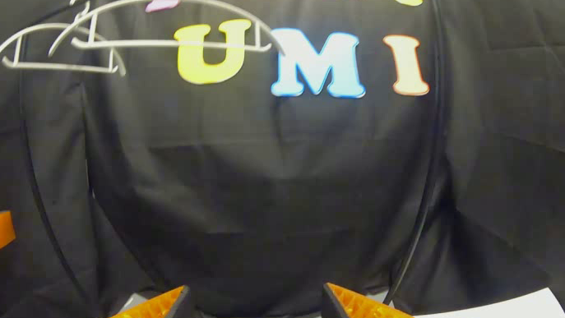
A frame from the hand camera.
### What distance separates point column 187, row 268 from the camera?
95.8 cm

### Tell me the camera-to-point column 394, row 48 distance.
89.1 cm

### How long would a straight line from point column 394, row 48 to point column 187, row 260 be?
127.9 cm

